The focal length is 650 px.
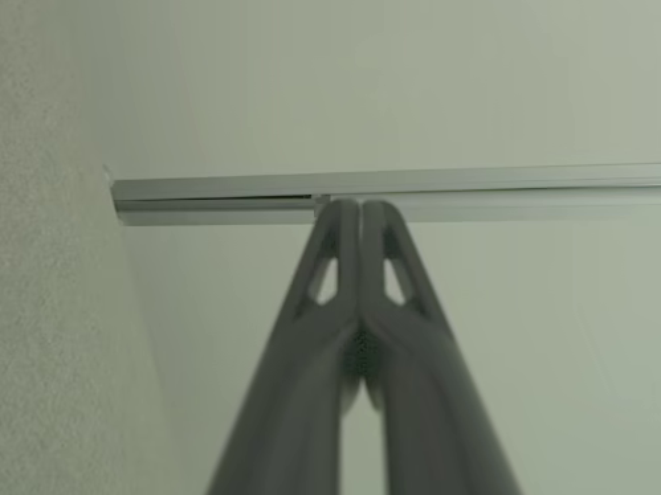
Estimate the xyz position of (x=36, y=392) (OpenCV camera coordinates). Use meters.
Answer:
(-0.134, 0.066, 0.316)

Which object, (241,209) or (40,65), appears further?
(241,209)

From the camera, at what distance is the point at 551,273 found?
0.730 metres

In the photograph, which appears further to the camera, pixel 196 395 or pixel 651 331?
pixel 196 395

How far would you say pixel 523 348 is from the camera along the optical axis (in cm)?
77.8

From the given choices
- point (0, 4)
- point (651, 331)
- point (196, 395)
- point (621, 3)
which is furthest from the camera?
point (196, 395)

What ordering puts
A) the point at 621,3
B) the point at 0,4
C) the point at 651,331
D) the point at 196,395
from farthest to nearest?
1. the point at 196,395
2. the point at 651,331
3. the point at 621,3
4. the point at 0,4

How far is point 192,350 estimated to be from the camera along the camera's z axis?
88.5cm

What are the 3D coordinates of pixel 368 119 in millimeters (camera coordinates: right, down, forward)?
(42, -139, 698)

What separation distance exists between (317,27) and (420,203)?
0.736ft

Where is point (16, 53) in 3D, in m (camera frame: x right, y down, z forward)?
(-0.148, -0.092, 0.308)

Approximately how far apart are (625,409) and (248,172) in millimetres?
551

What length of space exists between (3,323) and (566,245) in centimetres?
58.2

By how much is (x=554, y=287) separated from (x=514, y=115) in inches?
8.05

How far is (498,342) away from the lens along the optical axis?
77.9 centimetres

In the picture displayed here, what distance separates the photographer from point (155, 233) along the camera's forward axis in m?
0.798

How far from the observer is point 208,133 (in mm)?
716

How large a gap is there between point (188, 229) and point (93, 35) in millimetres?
245

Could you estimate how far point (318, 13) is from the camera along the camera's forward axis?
63.7cm

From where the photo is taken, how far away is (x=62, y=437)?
1.119 ft

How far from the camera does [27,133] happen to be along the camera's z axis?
0.318 meters

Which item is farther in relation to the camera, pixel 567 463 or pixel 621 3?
pixel 567 463

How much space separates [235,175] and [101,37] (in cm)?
20.0
